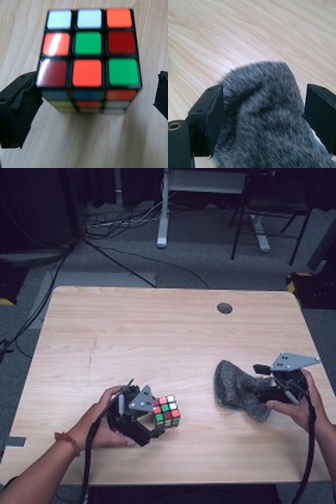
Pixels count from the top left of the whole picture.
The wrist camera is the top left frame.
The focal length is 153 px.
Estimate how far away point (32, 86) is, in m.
0.076
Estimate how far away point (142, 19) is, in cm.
16.5
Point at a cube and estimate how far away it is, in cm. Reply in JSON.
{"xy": [88, 59], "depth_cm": 7.7}
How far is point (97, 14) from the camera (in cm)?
8.7
